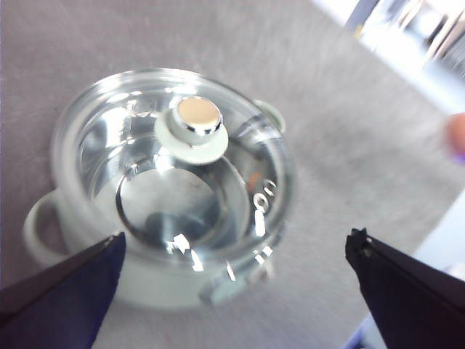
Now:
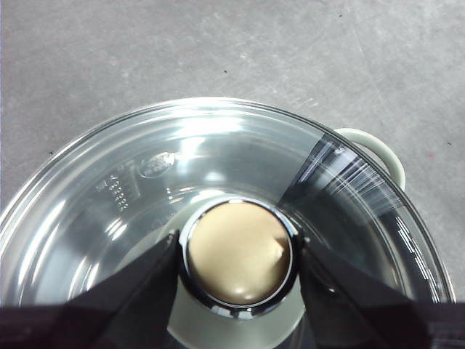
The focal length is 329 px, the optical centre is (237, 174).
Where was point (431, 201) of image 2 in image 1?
[313, 168]
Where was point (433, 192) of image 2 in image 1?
[314, 163]
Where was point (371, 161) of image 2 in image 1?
[266, 116]
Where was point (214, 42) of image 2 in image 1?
[175, 54]
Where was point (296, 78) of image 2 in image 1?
[231, 85]
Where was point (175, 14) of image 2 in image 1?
[147, 32]
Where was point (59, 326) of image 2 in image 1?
on the gripper
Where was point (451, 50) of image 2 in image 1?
[336, 82]
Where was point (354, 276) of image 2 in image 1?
on the gripper
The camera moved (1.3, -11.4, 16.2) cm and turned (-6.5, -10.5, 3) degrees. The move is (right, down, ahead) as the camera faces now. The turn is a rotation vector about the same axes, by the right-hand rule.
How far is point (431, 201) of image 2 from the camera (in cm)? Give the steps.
In image 1: (313, 168)
Lens distortion: small
Without the rotation = (313, 168) rotated by (6.5, 10.5, -3) degrees = (380, 123)
Parallax in y = 123 - 201 = -78 px
Pixels from centre = 123 - 174 = -51 px
Depth = (focal length × move down - pixels from centre × move ahead) / parallax = (329 × (-11.4) - (-51) × 16.2) / (-78) = (-3750.6 - (-826.2)) / (-78) = -2924.4 / (-78) = 37.5 cm
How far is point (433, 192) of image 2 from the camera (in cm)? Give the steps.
In image 1: (314, 163)
Lens distortion: small
Without the rotation = (314, 163) rotated by (6.5, 10.5, -3) degrees = (381, 117)
Parallax in y = 117 - 192 = -75 px
Pixels from centre = 117 - 174 = -57 px
Depth = (focal length × move down - pixels from centre × move ahead) / parallax = (329 × (-11.4) - (-57) × 16.2) / (-75) = (-3750.6 - (-923.4)) / (-75) = -2827.2 / (-75) = 37.7 cm
